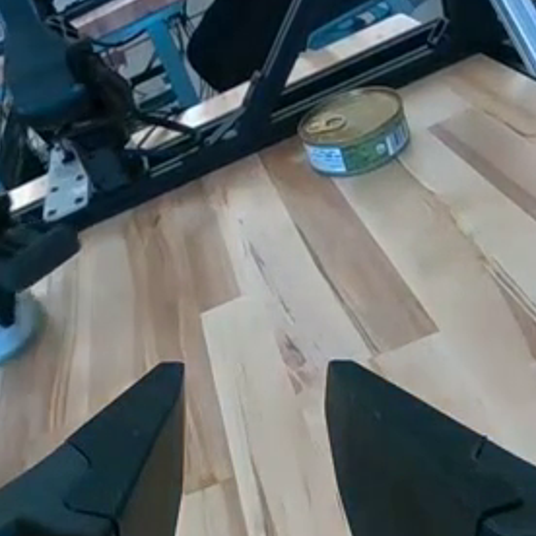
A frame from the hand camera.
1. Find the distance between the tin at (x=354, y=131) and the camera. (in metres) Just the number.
0.497
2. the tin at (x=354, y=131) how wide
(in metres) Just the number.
0.080
